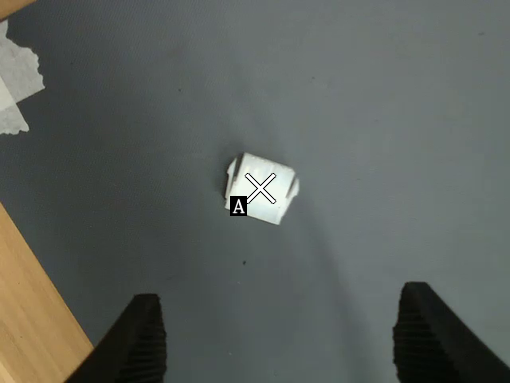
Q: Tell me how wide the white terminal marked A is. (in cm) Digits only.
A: 3
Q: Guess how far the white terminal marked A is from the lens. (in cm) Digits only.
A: 20
